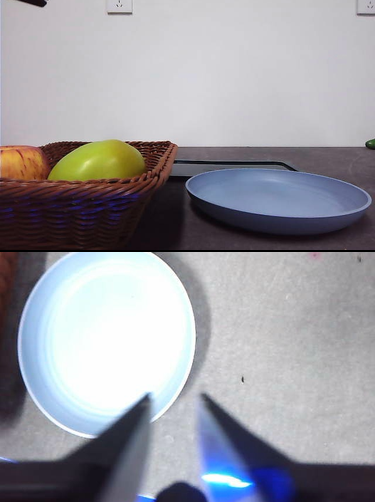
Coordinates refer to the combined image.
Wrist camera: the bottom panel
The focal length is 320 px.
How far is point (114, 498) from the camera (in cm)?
7.8
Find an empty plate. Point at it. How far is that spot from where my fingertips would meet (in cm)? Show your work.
Where the fingertips would meet: at (178, 415), depth ≈ 12.3 cm
Empty plate: at (106, 335), depth ≈ 35.0 cm
Forward = object depth - fingertip depth = 35.0 - 12.3 = 22.7 cm
Right of the fingertips ≈ -7.7 cm
Down from the fingertips ≈ -3.3 cm
Distance = √(forward² + right² + down²) = √(22.7² + (-7.7)² + (-3.3)²) = 24.2 cm
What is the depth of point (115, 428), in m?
0.10
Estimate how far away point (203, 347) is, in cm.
31.9
